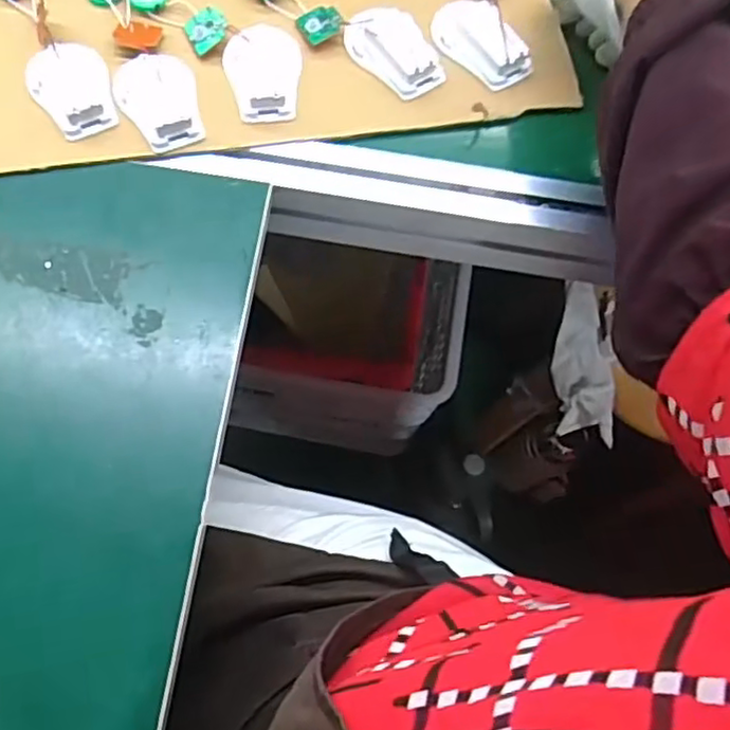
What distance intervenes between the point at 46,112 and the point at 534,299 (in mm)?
663

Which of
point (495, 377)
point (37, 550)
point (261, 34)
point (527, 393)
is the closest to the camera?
point (37, 550)

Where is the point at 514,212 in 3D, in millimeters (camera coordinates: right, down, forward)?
(98, -102, 481)

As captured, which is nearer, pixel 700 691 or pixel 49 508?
pixel 700 691

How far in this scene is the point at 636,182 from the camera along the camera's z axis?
0.388 m

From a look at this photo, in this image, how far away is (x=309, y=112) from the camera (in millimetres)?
479

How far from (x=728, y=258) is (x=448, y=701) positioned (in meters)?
0.220

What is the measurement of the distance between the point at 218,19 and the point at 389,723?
1.499ft

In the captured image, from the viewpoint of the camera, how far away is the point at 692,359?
0.319 meters

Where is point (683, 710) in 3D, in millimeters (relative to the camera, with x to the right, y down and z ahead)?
(77, 85, 180)

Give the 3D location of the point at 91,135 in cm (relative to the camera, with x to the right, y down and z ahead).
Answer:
(-18.5, -15.5, 44.7)

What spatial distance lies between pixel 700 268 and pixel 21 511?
0.364 m

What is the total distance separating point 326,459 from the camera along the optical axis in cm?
112.1

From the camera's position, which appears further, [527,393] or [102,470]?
[527,393]

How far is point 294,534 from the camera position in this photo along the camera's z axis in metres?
0.546

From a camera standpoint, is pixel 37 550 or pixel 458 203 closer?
pixel 37 550

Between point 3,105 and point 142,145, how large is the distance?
98 millimetres

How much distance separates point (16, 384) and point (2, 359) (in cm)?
1.9

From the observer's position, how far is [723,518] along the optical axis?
0.298 metres

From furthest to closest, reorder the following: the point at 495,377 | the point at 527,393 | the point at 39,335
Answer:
the point at 495,377
the point at 527,393
the point at 39,335

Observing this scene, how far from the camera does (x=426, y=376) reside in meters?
0.898

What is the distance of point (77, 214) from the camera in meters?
0.429

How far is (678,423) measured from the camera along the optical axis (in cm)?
32.4
